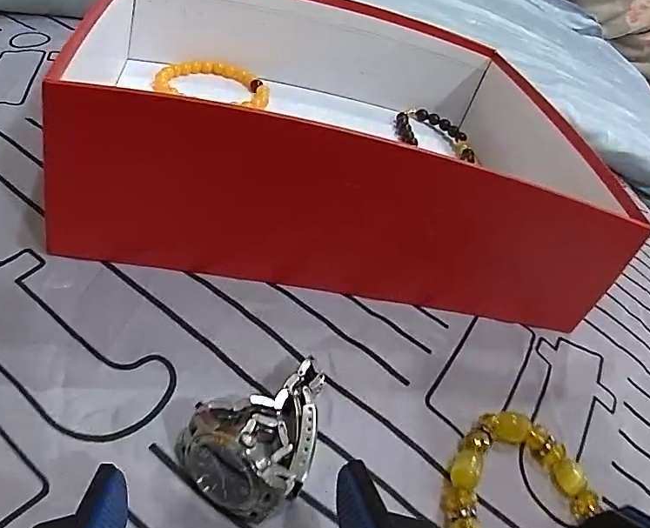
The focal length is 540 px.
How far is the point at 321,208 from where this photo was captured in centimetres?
16.7

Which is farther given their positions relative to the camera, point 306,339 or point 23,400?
point 306,339

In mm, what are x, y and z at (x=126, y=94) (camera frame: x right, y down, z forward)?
(-51, -46, 131)

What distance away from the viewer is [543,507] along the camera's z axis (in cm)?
16.0

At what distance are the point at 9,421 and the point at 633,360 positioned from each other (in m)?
0.270

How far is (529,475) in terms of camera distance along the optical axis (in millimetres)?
168

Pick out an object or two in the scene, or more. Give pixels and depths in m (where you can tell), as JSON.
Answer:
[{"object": "orange bracelet", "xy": [211, 78]}, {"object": "silver wristwatch", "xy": [249, 455], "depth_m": 0.121}, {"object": "open red box", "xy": [315, 212], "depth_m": 0.168}, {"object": "dark bead bracelet", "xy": [432, 135]}]

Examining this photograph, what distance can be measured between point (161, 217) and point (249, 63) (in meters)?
0.181

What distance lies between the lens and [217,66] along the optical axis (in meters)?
0.300

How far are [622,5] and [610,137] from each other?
0.892 m

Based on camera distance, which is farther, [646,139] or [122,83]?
[646,139]

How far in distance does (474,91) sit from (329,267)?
0.218 meters

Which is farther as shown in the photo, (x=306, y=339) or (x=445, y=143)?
(x=445, y=143)

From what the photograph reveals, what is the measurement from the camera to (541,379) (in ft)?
0.667

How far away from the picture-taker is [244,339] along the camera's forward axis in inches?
6.57

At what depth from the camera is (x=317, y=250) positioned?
18.0 centimetres

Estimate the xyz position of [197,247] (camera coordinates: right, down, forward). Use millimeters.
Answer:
(-42, -6, 172)

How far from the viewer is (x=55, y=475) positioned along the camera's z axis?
114mm
